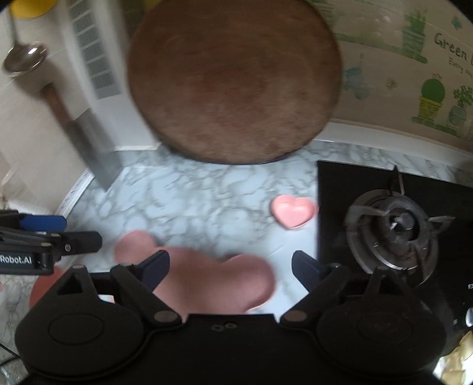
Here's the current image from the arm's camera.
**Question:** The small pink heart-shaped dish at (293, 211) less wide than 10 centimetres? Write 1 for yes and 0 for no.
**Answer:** 1

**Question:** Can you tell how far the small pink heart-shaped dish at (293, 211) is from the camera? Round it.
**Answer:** about 38 centimetres

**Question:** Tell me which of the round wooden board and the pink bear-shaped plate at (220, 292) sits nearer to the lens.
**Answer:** the pink bear-shaped plate

